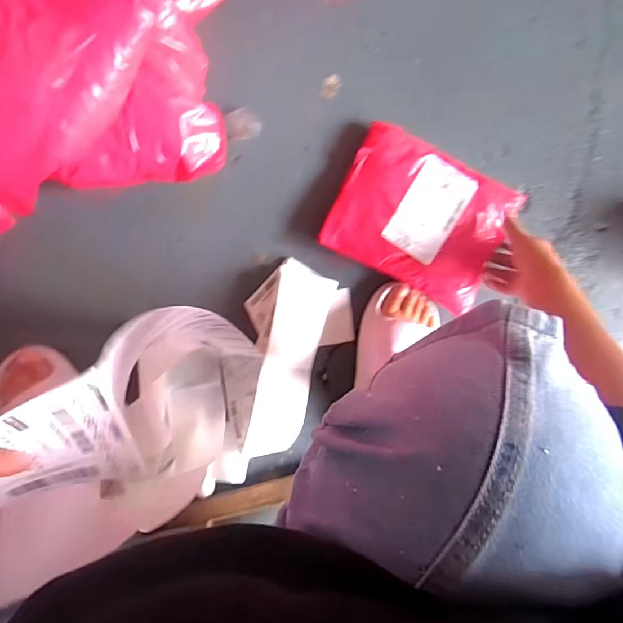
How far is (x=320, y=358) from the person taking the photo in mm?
600

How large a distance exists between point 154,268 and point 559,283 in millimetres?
499

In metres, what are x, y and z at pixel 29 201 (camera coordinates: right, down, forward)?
(-0.276, -0.107, 0.411)

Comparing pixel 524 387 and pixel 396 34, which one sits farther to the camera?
pixel 396 34

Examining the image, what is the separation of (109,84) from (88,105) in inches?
1.14

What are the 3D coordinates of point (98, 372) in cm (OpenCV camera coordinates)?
(-11.3, 3.2, 22.4)

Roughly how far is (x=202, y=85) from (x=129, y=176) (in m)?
0.140

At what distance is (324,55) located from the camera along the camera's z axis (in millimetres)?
574

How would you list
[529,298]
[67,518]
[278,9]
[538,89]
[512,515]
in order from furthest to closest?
[538,89] > [278,9] > [529,298] > [67,518] > [512,515]

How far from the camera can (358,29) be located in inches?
22.62

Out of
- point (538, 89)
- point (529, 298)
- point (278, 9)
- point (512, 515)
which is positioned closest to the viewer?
point (512, 515)

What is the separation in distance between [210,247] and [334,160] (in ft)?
0.688

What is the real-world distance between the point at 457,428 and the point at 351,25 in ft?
1.929

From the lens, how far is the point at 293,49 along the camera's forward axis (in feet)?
1.865

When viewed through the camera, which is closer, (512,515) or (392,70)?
(512,515)

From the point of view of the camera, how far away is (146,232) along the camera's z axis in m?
0.568

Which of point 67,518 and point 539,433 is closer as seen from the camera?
point 539,433

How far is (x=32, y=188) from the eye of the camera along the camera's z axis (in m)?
0.407

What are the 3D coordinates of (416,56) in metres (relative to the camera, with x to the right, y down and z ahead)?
(0.149, -0.363, 0.598)

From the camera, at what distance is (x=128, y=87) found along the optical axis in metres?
0.423

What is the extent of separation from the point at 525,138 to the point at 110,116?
55.5 centimetres

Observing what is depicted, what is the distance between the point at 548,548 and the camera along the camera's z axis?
0.166 m

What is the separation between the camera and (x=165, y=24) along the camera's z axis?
455 millimetres
